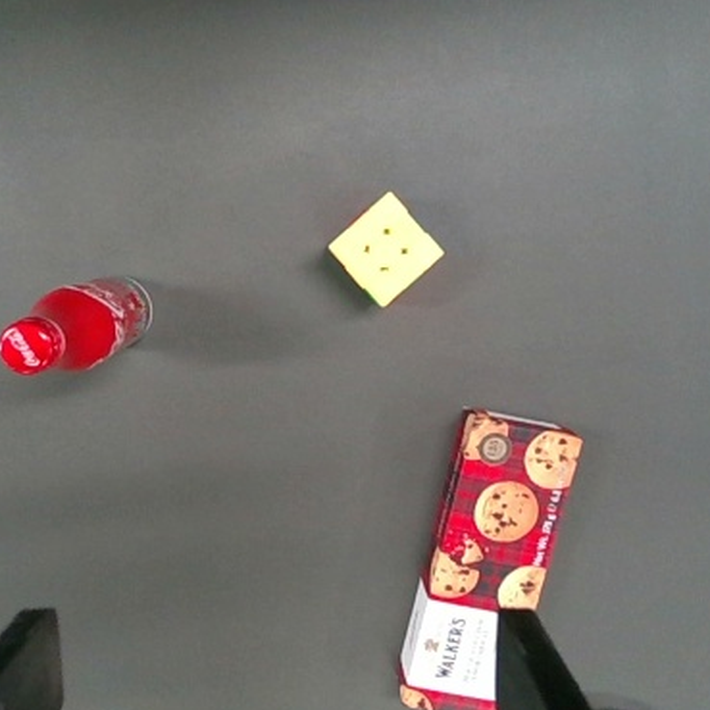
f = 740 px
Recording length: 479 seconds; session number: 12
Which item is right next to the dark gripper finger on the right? The red Walker's cookie box is right next to that gripper finger.
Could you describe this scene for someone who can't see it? Three items are spread out on a plain grey surface: a red Coca-Cola bottle on the left, a cube with a pale yellow top near the upper middle, and a red Walker's cookie box at the lower right. Two dark gripper fingers show at the bottom of the view.
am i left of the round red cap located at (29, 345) no
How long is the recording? 479 seconds
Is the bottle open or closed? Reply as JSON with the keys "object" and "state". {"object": "bottle", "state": "closed"}
